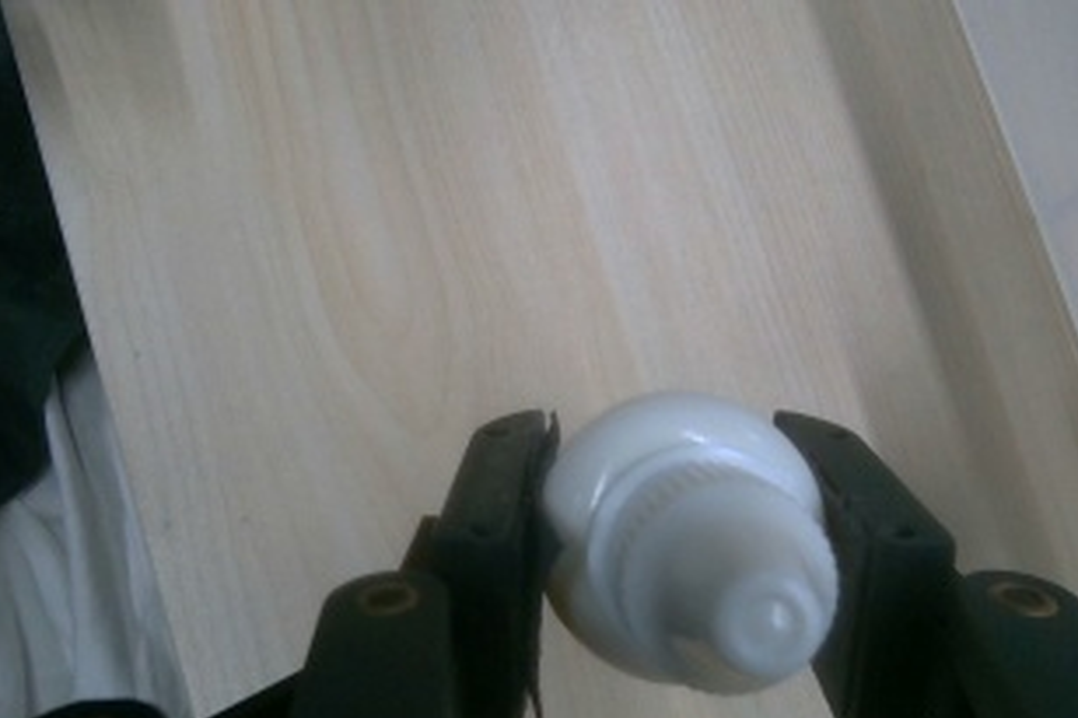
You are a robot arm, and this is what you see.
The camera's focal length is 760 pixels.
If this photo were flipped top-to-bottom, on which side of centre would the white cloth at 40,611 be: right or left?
left
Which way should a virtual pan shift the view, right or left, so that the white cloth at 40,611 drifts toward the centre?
left
